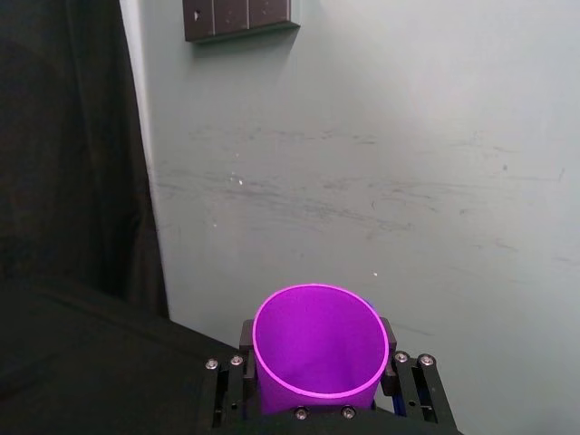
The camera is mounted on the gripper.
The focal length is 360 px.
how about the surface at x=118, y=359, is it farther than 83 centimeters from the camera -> no
